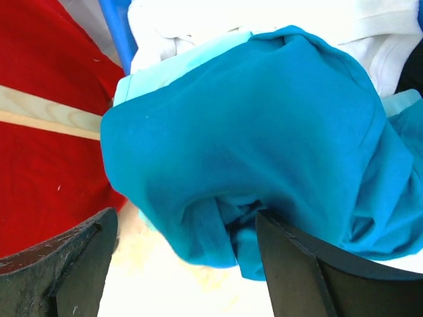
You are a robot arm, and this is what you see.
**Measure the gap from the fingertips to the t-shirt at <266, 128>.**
6.4 cm

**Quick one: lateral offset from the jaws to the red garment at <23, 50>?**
19.0 cm to the left

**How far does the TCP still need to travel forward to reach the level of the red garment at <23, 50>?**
23.0 cm

